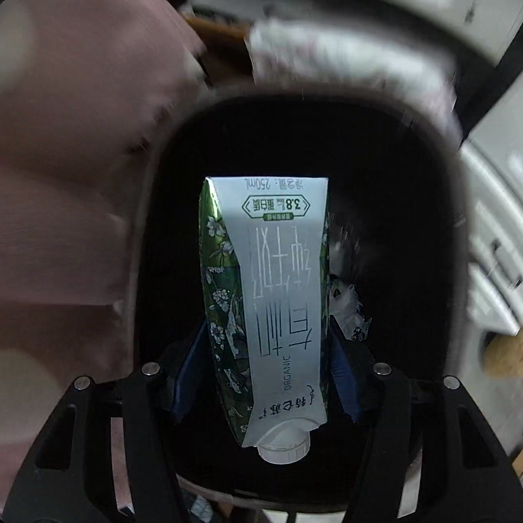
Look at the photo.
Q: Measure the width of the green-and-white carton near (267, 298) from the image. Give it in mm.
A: 43
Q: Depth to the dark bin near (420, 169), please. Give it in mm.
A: 147
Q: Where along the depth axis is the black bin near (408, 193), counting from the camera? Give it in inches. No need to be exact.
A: 7
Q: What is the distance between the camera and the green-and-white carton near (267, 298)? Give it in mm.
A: 79
